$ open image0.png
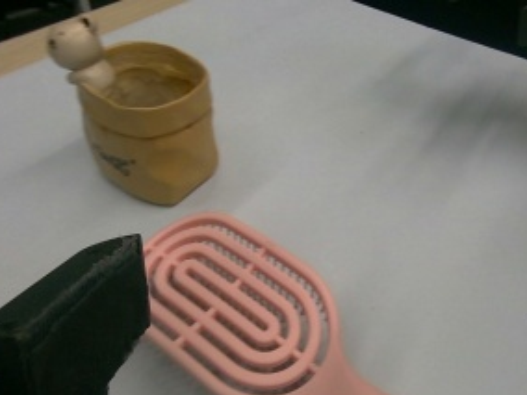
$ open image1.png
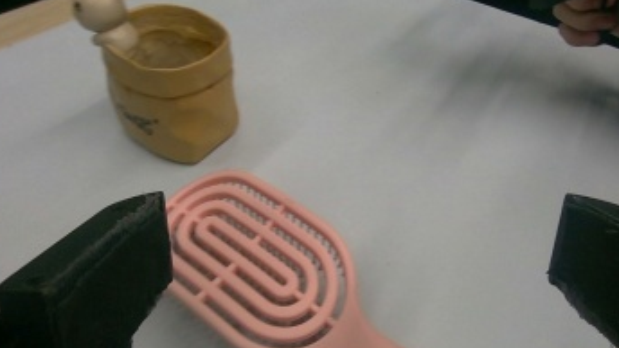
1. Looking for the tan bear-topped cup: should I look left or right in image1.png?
left
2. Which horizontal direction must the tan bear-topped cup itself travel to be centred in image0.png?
right
